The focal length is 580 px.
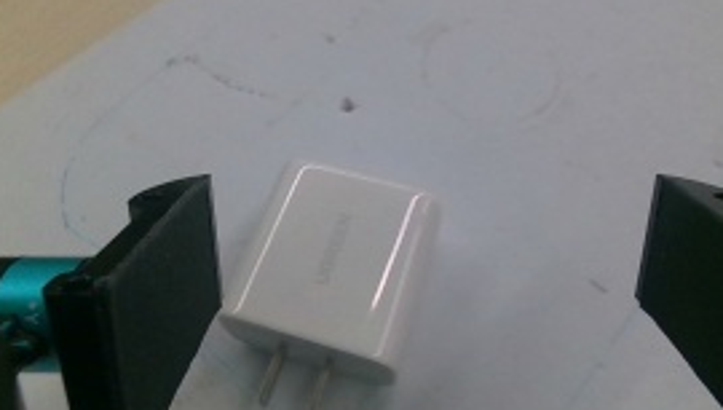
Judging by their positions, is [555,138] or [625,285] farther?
[555,138]

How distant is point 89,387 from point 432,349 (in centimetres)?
10.9

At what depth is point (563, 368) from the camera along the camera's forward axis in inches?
6.35

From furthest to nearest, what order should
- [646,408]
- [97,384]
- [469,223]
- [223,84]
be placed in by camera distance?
[223,84] → [469,223] → [646,408] → [97,384]

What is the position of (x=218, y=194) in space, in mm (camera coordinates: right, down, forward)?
(-47, -4, 193)

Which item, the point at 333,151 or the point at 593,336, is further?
the point at 333,151

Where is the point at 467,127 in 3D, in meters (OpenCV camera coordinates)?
(0.037, -0.027, 0.202)

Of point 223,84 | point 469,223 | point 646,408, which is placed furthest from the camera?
point 223,84

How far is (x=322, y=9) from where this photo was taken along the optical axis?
232 millimetres

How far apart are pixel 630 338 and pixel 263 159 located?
12.7 centimetres

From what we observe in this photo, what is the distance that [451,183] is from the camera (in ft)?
0.63

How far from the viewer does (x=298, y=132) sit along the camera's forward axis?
203mm

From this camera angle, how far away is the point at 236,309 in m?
0.14

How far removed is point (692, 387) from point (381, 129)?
123 millimetres

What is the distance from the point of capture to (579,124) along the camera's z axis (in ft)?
0.66

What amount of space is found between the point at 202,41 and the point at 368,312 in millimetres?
137

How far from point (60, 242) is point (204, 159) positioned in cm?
5.2

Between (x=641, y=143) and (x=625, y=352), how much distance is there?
75mm

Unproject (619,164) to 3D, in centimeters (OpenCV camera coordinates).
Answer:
(8.7, -1.4, 19.3)

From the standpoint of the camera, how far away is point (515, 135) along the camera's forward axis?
199mm

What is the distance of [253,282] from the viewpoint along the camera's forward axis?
14.8 centimetres

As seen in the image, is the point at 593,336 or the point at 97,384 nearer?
the point at 97,384

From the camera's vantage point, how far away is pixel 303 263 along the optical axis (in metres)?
0.15
